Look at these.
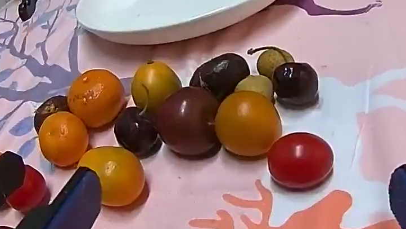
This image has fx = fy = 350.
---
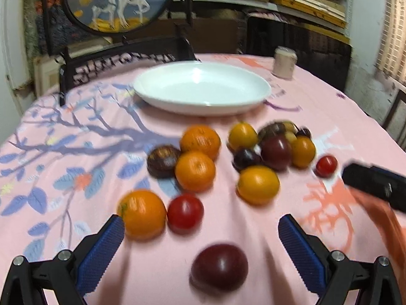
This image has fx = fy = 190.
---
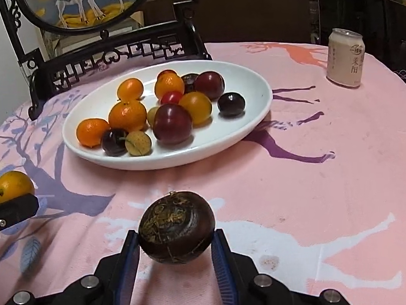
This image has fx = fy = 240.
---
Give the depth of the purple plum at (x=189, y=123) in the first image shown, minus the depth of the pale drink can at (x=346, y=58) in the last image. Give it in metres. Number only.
-0.069

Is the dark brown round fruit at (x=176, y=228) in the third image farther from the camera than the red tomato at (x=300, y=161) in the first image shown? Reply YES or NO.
NO

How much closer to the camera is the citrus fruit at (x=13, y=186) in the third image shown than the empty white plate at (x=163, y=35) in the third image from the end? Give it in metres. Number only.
0.119

